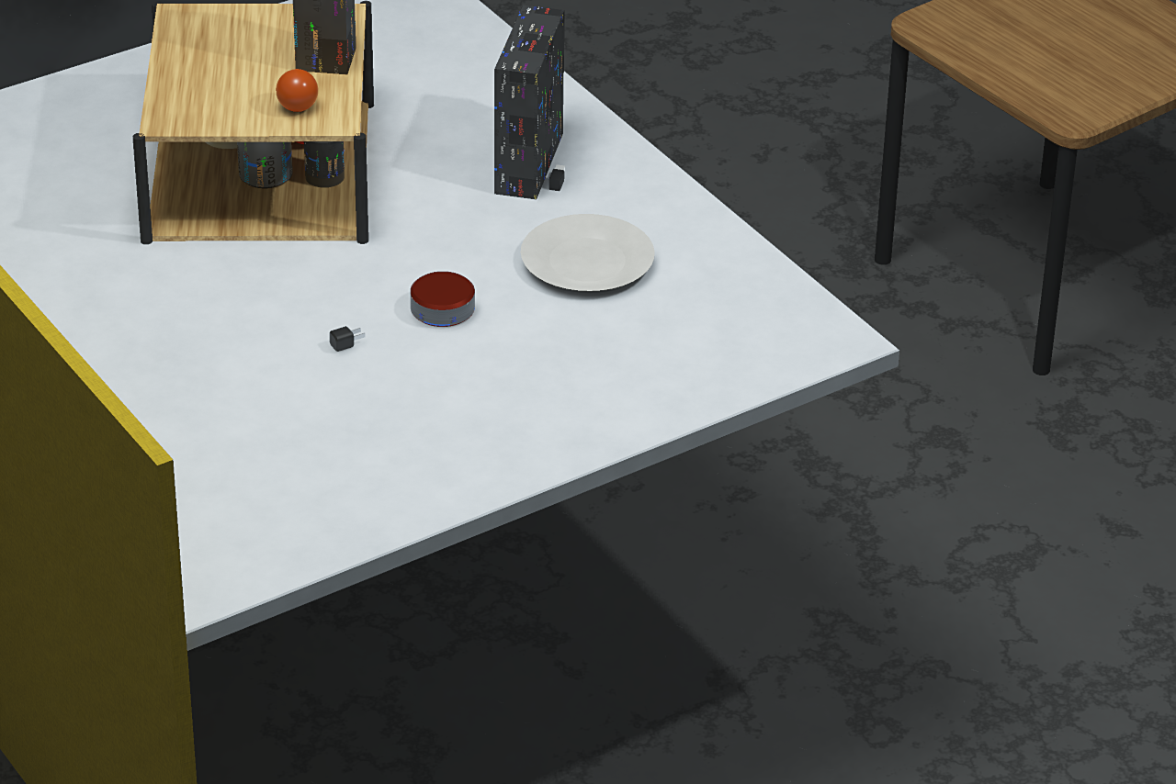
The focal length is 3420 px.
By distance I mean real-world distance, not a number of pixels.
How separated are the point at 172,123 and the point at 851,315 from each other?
3.068 ft

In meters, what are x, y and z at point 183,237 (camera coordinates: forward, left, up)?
(4.621, 0.546, 0.209)

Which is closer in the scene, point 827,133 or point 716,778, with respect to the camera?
point 716,778

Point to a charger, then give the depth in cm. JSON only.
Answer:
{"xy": [344, 338], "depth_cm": 442.1}

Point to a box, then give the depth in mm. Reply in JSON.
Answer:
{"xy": [528, 102], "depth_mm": 4623}

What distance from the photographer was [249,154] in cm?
468.0

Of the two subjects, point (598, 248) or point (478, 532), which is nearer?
point (478, 532)

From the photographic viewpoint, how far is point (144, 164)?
4541 mm

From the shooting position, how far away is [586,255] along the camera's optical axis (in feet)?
15.112

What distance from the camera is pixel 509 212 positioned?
4692 millimetres

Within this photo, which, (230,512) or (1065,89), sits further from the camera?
(1065,89)

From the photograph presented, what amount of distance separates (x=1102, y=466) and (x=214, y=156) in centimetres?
147.6

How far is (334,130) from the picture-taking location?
4539 millimetres

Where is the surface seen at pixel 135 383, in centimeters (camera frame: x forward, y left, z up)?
(437.2, 57.8, 1.1)

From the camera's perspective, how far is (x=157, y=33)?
15.506ft

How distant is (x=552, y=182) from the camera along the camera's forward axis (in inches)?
186.12

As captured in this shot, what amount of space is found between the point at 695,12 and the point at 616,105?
354 mm

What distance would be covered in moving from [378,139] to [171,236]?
372 millimetres

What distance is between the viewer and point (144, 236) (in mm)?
4608
